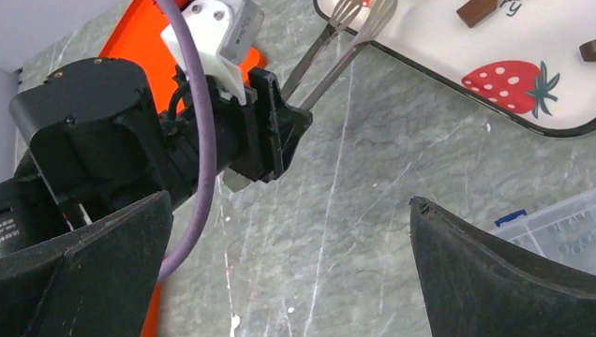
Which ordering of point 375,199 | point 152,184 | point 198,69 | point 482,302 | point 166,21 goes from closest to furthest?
1. point 482,302
2. point 198,69
3. point 152,184
4. point 375,199
5. point 166,21

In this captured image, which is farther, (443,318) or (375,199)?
(375,199)

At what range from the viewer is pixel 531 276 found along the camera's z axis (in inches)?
3.01

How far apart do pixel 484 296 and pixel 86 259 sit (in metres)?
0.09

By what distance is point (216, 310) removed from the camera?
520mm

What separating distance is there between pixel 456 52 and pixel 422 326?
0.925 ft

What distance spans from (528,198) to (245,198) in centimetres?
32.1

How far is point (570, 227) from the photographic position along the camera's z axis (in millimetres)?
349

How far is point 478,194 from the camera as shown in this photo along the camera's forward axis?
0.40 metres

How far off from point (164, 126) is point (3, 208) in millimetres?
105

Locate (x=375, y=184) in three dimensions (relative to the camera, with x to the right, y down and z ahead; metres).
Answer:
(0.085, 0.018, 0.447)

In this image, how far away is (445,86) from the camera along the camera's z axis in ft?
1.40

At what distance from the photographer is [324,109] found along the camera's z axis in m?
0.49

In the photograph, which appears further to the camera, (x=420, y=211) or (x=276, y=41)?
(x=276, y=41)

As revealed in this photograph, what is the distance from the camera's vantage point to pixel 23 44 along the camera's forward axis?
0.83 meters

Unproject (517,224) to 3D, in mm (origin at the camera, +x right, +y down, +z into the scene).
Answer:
(184, 46, 338)

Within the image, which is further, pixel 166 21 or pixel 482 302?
pixel 166 21

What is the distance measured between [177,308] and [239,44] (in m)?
0.41

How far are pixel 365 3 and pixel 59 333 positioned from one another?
465mm

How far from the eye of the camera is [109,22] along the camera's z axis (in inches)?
29.38

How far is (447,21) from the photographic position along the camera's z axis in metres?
0.43

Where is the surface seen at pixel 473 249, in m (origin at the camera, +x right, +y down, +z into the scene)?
(0.041, 0.019, 0.094)

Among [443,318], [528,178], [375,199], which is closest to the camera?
[443,318]
